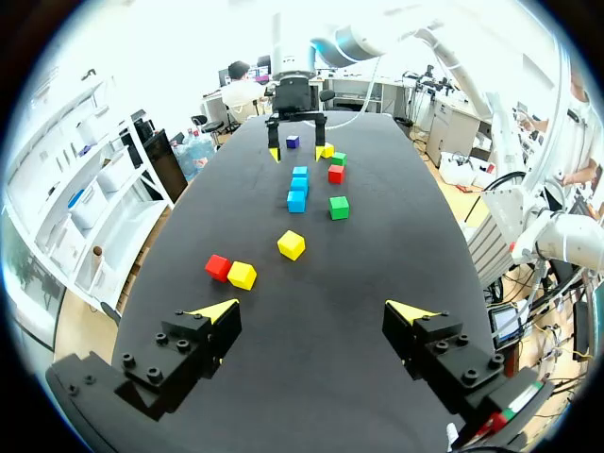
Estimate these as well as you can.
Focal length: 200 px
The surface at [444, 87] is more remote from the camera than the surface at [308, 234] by 41.0 in.
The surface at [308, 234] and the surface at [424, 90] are 101.7 in apart.
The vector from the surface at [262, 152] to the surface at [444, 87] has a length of 90.3 in.
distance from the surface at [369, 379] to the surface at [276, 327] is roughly 5.6 in
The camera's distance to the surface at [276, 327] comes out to 9.7 in.
